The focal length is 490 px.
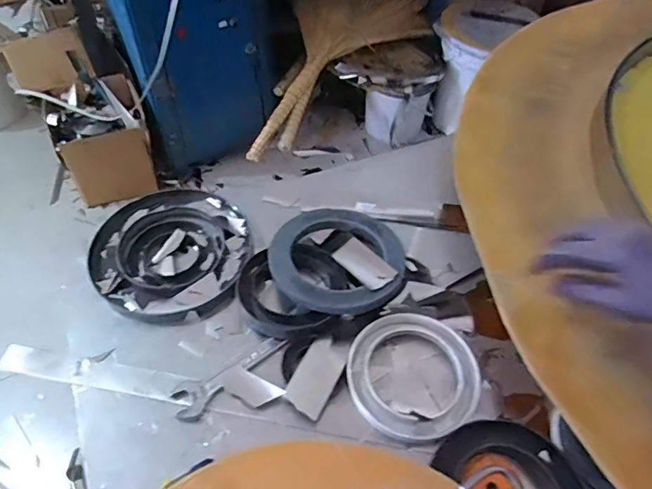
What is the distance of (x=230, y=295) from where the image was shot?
56.1cm

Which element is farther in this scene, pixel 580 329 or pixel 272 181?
pixel 272 181

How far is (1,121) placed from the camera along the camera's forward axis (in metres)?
1.744

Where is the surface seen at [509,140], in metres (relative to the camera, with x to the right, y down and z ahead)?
(0.235, -0.134, 0.636)

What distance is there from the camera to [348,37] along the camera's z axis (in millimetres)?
1723

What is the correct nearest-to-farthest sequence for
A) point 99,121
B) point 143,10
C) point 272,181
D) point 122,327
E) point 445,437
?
point 445,437 → point 122,327 → point 143,10 → point 99,121 → point 272,181

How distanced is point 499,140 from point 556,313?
0.244 meters

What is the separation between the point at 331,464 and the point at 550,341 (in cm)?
25.0

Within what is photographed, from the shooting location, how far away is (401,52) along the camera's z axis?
172.9 centimetres

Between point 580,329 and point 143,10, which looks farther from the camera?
point 143,10

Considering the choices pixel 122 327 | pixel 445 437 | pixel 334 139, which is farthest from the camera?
pixel 334 139

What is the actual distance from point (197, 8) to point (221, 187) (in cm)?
57.2

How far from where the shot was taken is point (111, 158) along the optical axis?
1.555 metres

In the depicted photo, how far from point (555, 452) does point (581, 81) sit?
23.44 inches

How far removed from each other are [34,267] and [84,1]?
0.884 metres

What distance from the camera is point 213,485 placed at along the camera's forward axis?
401mm

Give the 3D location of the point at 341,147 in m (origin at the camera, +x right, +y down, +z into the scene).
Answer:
(0.061, -0.375, 1.908)

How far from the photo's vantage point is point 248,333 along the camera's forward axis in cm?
55.2

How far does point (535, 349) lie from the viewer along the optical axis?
486 millimetres

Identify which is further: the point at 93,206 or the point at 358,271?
the point at 93,206

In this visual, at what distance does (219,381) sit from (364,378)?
149mm

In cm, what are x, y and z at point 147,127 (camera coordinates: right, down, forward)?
(-57.1, -37.5, 158.6)

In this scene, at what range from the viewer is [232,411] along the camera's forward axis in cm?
48.9
